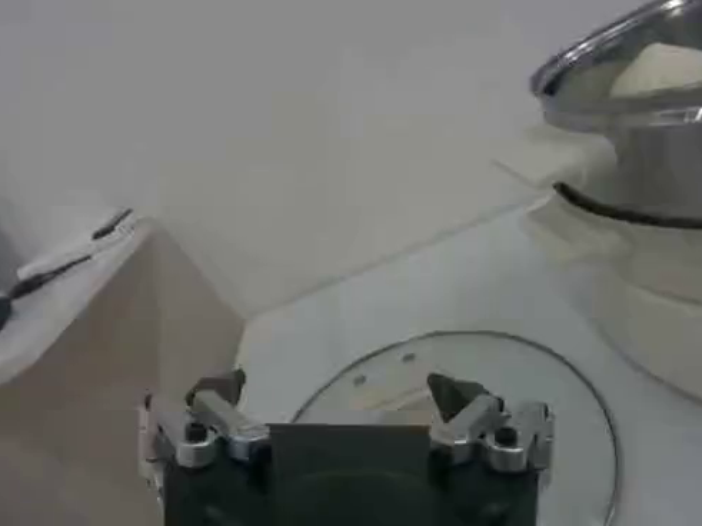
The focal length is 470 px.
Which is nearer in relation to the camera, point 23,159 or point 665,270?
point 665,270

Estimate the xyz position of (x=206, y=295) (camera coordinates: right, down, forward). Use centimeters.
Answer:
(-22.7, 5.0, 72.3)

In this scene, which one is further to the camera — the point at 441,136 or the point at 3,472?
the point at 3,472

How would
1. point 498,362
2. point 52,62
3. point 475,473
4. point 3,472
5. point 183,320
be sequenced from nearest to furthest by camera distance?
point 475,473 → point 498,362 → point 52,62 → point 183,320 → point 3,472

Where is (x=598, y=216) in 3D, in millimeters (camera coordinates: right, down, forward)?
(155, -29, 308)

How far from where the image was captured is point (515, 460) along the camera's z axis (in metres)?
0.123

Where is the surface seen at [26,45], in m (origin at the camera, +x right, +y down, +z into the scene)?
(-0.416, -0.280, 0.570)

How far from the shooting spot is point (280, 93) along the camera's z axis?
0.613 metres

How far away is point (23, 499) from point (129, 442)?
0.273 m

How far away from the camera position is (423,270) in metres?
0.642

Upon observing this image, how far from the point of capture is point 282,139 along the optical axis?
637 mm

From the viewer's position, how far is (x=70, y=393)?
76.9 cm

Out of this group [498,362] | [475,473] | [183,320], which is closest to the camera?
[475,473]

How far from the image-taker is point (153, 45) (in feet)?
1.903

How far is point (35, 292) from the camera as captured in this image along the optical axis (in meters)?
0.544

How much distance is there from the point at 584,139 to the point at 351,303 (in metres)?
0.405

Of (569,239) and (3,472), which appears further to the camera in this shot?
(3,472)

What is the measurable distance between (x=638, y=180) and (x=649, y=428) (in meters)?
0.176

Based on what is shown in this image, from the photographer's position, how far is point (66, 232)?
0.666 m

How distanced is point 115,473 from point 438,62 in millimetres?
886

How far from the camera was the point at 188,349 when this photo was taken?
29.89 inches

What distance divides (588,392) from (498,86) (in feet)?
1.347

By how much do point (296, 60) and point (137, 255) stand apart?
36.2 cm
